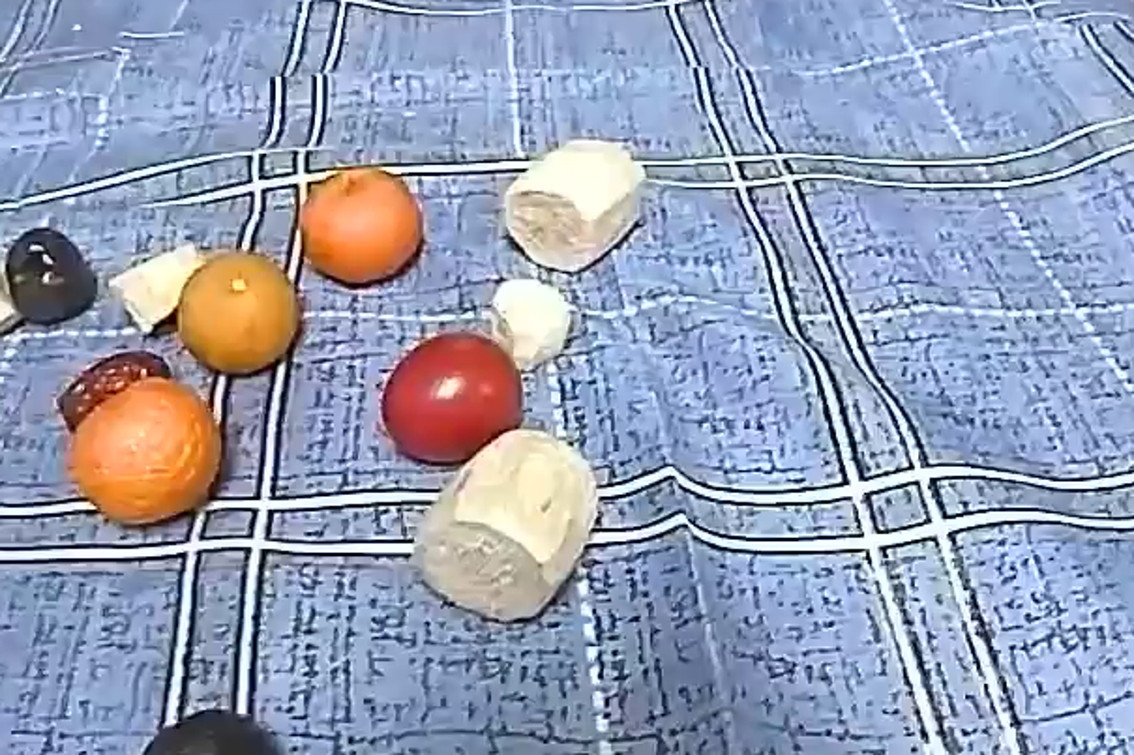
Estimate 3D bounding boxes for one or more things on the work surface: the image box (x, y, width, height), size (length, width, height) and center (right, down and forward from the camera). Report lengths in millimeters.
- small white food chunk: [414, 429, 184, 193]; [34, 27, 27]; [-10, 34, 231] mm

